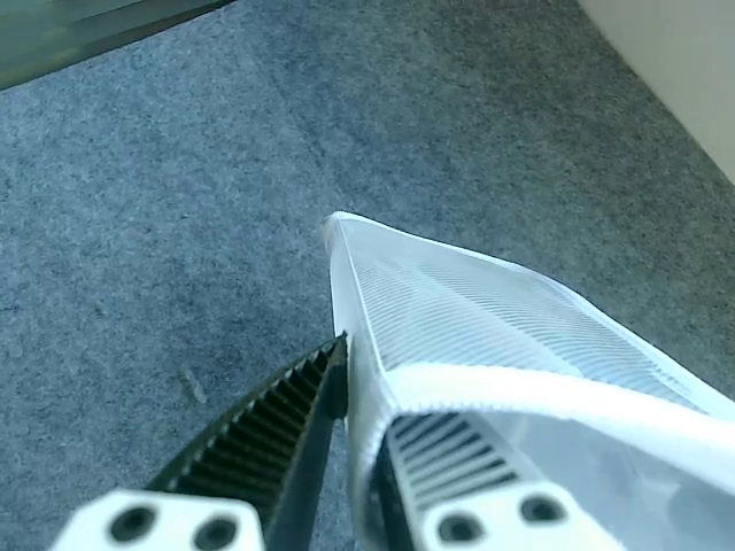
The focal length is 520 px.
### If I'm looking through this camera, how far away is the point at 176,95?
A: 0.41m
B: 0.82m
C: 1.62m
D: 0.21m
A

### What's the distance to the point at 217,41 from the camera position?
A: 0.96m
B: 0.44m
B

### Find the distance between the point at 396,183 and the camera.
A: 0.41m
B: 1.35m
C: 0.75m
D: 0.23m
A

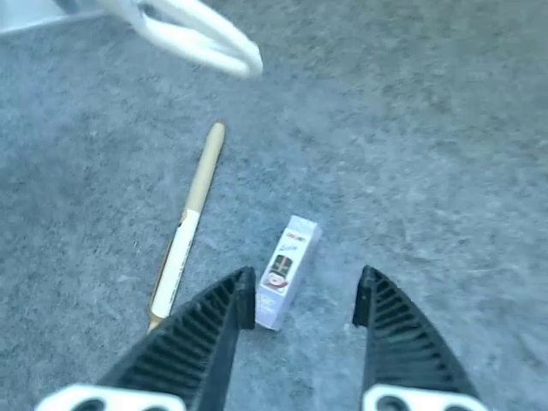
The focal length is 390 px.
### If I'm looking through this camera, how far away is the point at 517,27?
A: 0.43m
B: 0.78m
C: 0.24m
D: 1.40m
C

### What's the distance to the small box at 287,270 from the camera position?
A: 0.32m
B: 0.20m
B

### Find the distance between the point at 11,275 and the camera.
A: 0.42m
B: 0.27m
B

